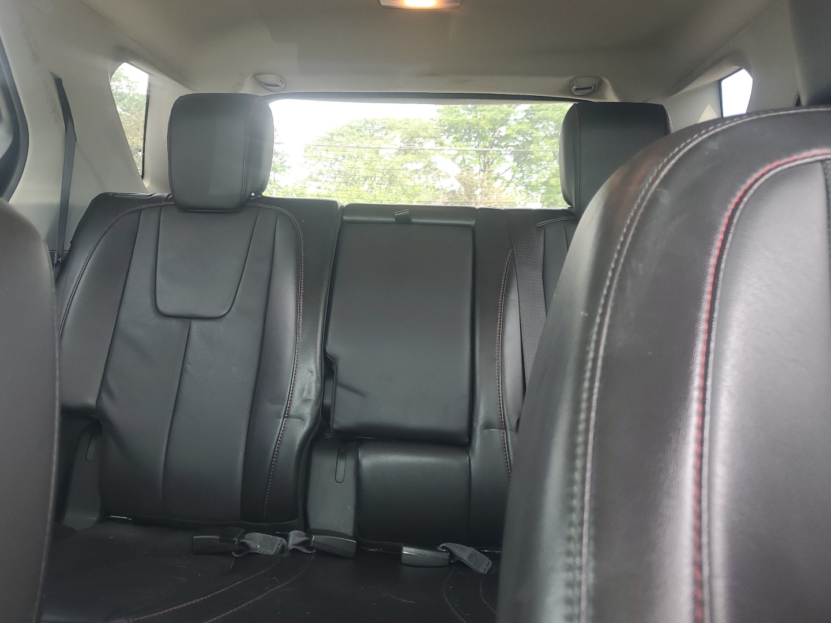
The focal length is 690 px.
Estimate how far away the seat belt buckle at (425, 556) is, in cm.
103.0
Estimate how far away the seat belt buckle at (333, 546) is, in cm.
104.0
